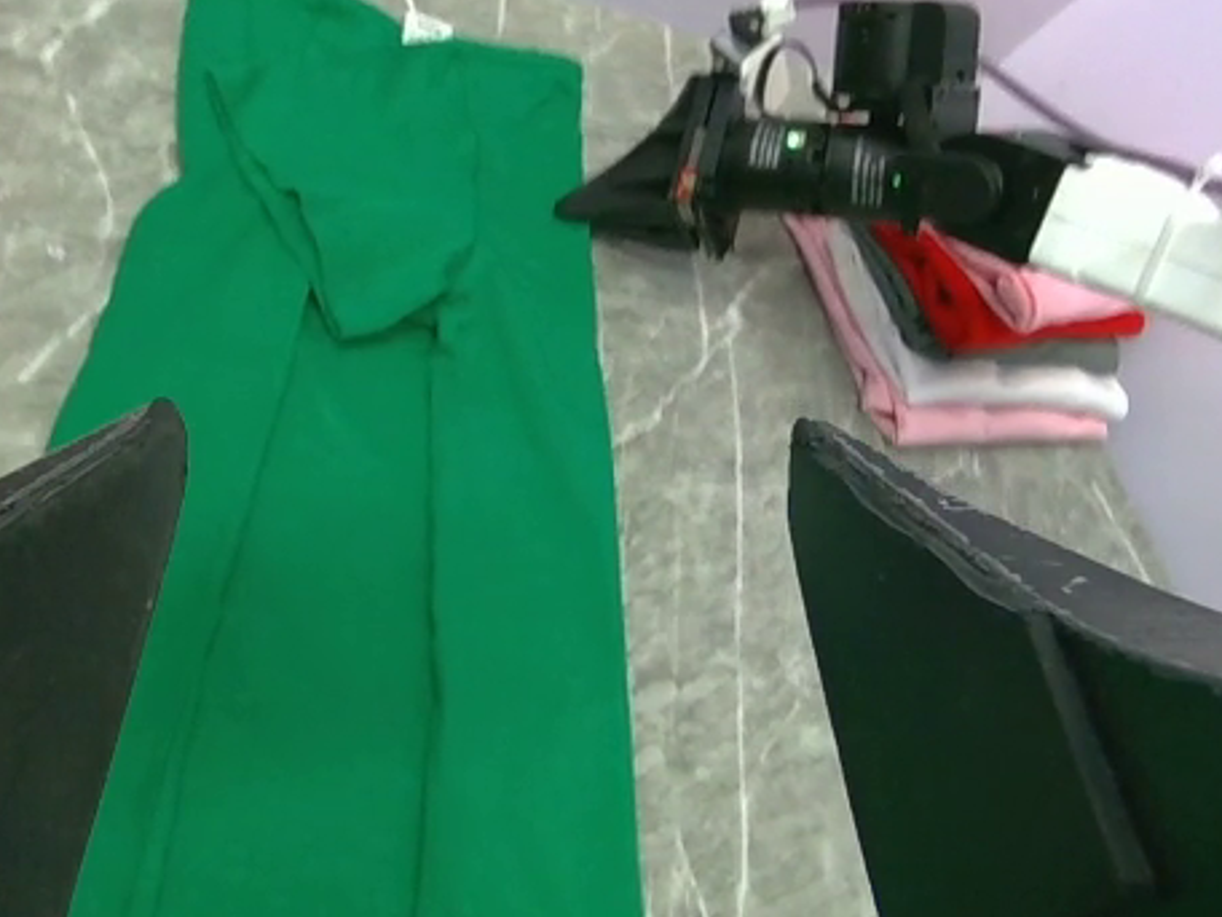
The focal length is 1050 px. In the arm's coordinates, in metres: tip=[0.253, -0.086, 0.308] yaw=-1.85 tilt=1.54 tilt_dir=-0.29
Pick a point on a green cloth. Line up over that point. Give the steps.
Green cloth: at (376, 741)
Going straight down, the gripper lands at: (71, 823)
Error right in the image ≈ 0.108 m
Error up in the image ≈ 0.044 m
Image right, in the arm's axes = (cos(yaw), sin(yaw)) = (cos(-1.85), sin(-1.85)) = (-0.276, -0.961)
Image up, in the arm's axes = (-sin(yaw), cos(yaw)) = (0.961, -0.276)
Move = error right × image right + error up × image up = 0.108 × (-0.276, -0.961) + 0.044 × (0.961, -0.276) = (0.012, -0.116) m
Goal = tip + move = (0.253, -0.086) + (0.012, -0.116) = (0.265, -0.202) m
Distance to move = √(0.012² + (-0.116)²) = 0.117 m
Lined up before moving (within 0.02 m)? 0.117 ≥ 0.02, so no
